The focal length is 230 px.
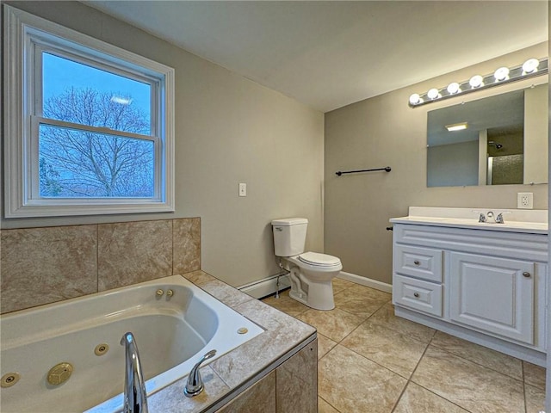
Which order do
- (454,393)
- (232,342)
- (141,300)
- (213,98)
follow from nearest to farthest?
1. (232,342)
2. (454,393)
3. (141,300)
4. (213,98)

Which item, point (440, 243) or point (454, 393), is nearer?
point (454, 393)

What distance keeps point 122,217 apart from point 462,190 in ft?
8.80

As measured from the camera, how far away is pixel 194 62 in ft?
5.85

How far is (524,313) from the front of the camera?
4.53 feet

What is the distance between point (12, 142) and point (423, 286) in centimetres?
276

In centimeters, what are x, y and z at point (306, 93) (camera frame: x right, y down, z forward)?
(34, -121, 242)

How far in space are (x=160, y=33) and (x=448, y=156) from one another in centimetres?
251

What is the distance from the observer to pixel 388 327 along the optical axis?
1814mm

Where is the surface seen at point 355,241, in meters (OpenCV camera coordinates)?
(0.95, 0.41, 2.69)

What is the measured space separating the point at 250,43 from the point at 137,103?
92cm

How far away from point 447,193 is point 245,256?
1.94 metres

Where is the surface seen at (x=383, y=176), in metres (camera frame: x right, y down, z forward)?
(1.17, -0.32, 2.44)

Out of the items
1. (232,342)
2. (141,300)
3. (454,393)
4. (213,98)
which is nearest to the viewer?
(232,342)

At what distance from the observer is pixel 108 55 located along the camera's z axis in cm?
141

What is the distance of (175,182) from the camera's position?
1701 millimetres

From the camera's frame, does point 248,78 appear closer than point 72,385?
No

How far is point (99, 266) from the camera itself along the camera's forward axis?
1.39m

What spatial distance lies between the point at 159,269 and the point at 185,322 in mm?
483

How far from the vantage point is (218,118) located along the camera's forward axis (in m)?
1.93

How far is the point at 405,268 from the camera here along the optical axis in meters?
1.90

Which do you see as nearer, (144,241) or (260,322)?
(260,322)

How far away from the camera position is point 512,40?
5.27 ft
